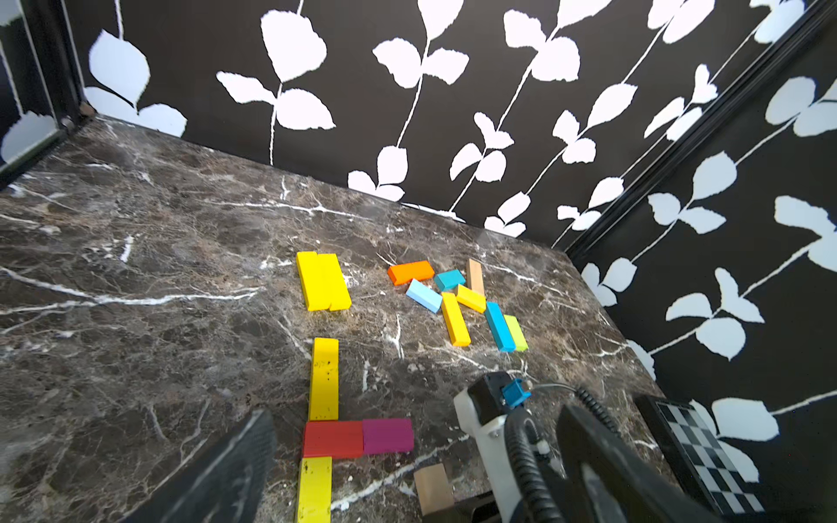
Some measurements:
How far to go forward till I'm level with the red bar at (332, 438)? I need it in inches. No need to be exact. 5 in.
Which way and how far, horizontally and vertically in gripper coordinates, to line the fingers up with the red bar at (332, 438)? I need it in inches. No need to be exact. It's 3 in left and 8 in down.
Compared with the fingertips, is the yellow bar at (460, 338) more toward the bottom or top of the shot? The yellow bar at (460, 338) is nearer the top of the shot than the fingertips.
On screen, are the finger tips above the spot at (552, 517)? Yes.
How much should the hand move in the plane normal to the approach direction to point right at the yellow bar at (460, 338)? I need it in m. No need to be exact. Shift 0.08 m right and 0.24 m down.
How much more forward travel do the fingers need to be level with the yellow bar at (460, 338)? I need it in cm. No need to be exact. 30 cm in the pointing direction.
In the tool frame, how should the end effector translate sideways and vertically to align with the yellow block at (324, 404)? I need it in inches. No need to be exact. You'd move 4 in left and 8 in down.
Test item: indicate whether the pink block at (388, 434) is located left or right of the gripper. Left, no doubt.
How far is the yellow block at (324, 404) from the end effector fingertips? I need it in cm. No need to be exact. Something like 26 cm.
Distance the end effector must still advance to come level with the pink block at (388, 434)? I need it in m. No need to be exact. 0.14 m more.
